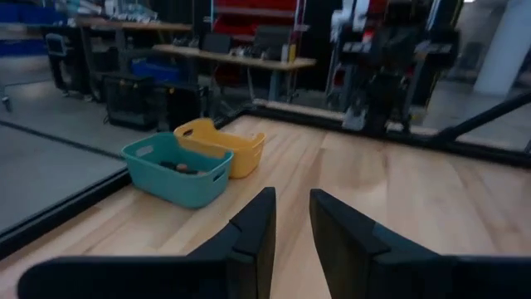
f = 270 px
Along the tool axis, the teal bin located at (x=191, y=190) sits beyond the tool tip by 22.6 centimeters.
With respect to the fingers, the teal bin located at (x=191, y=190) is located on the left.
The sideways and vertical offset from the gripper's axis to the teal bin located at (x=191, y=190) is 11.3 centimeters left and 11.6 centimeters down.
